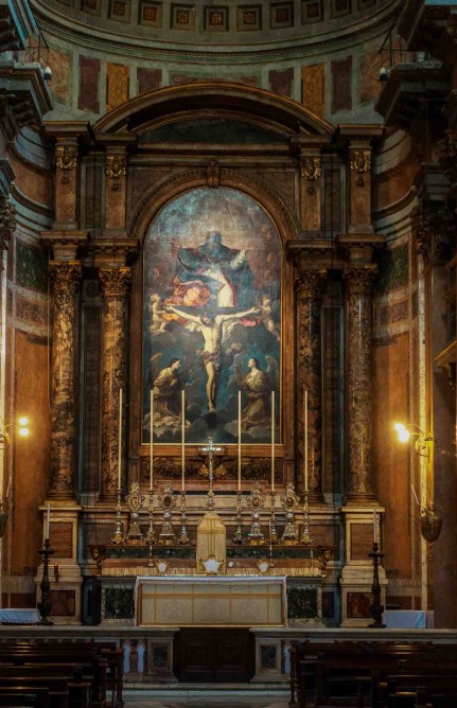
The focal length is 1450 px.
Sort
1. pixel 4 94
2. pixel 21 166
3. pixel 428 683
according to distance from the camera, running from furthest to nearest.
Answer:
pixel 21 166, pixel 4 94, pixel 428 683

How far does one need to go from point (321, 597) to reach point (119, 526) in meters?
4.30

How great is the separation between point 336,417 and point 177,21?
31.6 feet

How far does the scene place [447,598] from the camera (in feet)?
82.8

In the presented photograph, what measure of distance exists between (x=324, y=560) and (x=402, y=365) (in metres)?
4.95

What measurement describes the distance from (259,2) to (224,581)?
14723mm

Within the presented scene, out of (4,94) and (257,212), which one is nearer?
(4,94)

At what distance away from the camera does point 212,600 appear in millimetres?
23389

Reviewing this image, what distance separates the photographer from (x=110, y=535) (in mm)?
30151

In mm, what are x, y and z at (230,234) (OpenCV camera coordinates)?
(47, -2631, 31966)

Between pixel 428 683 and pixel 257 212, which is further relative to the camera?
pixel 257 212

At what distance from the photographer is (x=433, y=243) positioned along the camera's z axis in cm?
2640

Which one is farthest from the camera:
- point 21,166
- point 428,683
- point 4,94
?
point 21,166

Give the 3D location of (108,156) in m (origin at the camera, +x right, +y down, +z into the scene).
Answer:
(-2.61, -4.31, 31.56)

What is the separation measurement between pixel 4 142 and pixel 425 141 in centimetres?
788

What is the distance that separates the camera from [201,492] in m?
30.5

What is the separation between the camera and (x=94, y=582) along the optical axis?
2961 centimetres

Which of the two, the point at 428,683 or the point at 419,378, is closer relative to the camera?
the point at 428,683

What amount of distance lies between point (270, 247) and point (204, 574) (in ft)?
32.2

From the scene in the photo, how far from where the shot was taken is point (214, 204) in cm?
3211

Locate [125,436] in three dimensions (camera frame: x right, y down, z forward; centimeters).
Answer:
(-219, 175, 3077)

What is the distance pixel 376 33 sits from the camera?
31230mm

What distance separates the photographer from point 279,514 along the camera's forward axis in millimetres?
30138
